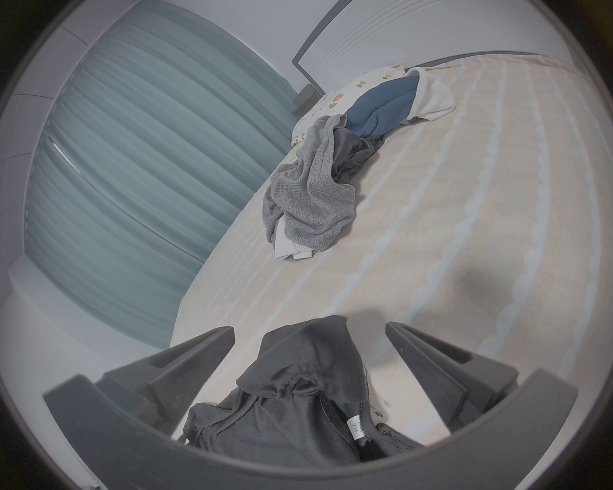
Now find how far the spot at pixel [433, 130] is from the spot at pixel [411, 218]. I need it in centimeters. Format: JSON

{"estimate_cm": 21.3}

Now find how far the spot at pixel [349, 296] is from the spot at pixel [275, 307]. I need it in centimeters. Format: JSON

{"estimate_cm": 14.3}

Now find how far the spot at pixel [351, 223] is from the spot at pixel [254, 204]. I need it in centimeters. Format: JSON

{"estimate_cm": 72.4}

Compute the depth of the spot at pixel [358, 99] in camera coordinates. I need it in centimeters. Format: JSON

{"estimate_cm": 29.3}

